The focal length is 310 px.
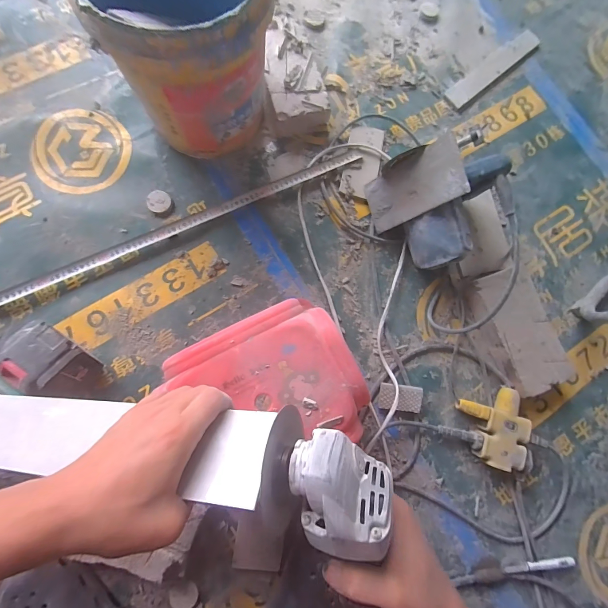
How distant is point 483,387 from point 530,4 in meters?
0.851

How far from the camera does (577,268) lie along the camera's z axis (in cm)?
60.7

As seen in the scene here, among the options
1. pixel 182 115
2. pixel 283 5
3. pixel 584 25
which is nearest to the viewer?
pixel 182 115

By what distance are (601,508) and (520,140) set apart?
0.715 meters

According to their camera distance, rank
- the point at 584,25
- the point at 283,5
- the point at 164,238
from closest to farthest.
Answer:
the point at 164,238 < the point at 283,5 < the point at 584,25

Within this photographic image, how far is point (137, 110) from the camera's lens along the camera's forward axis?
57.8 centimetres

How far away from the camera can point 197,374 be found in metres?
0.372

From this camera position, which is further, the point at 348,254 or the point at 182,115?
the point at 348,254

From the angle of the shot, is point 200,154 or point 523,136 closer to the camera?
point 200,154

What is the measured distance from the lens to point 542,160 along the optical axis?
0.630m

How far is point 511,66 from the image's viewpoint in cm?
65.6

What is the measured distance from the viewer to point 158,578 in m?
0.423

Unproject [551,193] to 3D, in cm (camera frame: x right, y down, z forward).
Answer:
(49.8, -22.3, 62.0)

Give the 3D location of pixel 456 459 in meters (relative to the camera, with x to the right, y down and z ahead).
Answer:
(0.266, 0.271, 0.537)

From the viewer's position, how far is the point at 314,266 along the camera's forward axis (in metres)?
0.555

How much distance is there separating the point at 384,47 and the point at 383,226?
1.317ft

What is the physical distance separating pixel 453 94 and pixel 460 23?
178 millimetres

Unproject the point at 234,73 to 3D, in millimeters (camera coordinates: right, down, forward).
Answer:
(-92, -308, 412)

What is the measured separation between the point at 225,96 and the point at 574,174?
693 mm

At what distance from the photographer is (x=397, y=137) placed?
0.615 metres

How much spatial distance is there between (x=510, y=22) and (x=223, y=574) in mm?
1201

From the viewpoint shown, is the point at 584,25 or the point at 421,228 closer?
the point at 421,228

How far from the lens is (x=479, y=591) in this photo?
505mm
